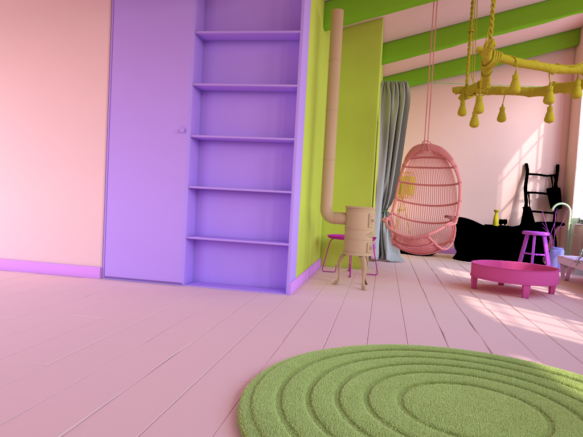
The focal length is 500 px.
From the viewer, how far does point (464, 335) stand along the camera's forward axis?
3.45 m

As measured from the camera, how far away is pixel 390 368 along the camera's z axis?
2.51 meters

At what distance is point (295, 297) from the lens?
4473mm

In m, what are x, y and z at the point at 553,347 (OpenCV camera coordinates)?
(1.69, 0.80, 3.27)

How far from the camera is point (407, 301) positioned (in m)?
4.58

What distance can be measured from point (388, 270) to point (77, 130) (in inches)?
160

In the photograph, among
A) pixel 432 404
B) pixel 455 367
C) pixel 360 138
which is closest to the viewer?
pixel 432 404

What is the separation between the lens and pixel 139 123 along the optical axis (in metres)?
4.71

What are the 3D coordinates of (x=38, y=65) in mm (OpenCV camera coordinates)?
(-2458, -1547, 4904)

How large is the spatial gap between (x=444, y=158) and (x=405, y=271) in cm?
160

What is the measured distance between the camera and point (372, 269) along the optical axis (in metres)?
6.60

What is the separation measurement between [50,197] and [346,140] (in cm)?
358

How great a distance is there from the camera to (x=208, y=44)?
4.83 meters

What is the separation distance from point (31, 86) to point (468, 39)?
4814 mm

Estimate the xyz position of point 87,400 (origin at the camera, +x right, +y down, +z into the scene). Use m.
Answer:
(-0.83, 0.72, 2.06)

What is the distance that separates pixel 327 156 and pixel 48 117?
2759 millimetres

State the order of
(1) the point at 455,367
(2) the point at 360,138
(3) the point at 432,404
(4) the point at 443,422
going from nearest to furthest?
1. (4) the point at 443,422
2. (3) the point at 432,404
3. (1) the point at 455,367
4. (2) the point at 360,138

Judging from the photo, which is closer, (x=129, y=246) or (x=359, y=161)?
(x=129, y=246)

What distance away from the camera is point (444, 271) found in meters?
6.88

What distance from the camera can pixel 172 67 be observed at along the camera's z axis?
4.63 meters

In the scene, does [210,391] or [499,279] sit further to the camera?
[499,279]

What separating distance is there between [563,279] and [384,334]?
447 cm

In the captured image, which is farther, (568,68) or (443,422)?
(568,68)
